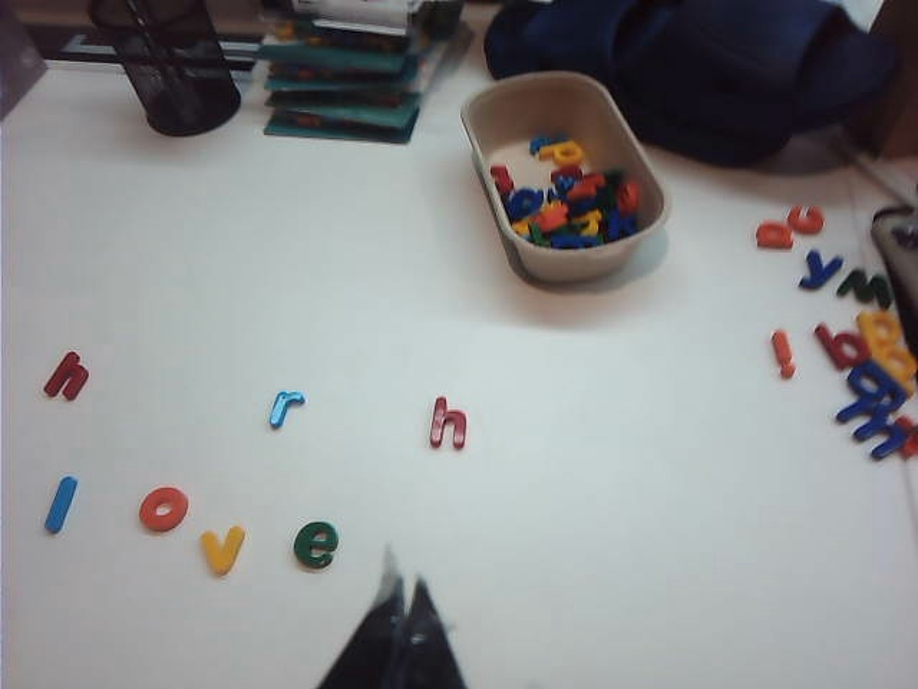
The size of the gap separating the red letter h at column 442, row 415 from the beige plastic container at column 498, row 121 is 0.099 m.
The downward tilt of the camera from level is 54°.
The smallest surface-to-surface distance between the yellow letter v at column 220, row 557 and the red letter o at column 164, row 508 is 0.017 m.
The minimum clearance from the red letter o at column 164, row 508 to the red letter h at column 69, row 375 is 0.097 m.
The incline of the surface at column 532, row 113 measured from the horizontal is 73°.
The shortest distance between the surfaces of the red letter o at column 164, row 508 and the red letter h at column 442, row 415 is 0.140 m.
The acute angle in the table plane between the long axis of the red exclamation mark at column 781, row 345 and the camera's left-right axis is 87°.
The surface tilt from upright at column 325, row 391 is 90°.
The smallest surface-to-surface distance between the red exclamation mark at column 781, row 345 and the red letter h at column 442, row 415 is 0.195 m.
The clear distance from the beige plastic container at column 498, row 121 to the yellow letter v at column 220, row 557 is 0.226 m.
